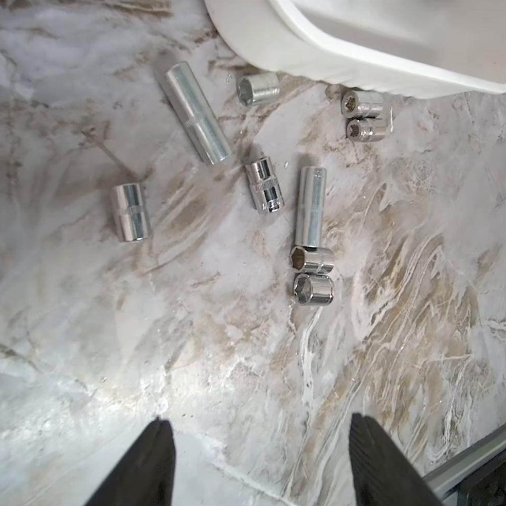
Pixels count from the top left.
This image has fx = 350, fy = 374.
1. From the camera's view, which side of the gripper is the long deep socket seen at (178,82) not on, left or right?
right
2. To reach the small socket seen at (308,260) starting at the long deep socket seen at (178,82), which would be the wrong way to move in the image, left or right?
left
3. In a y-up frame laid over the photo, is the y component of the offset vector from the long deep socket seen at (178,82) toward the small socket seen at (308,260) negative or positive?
negative
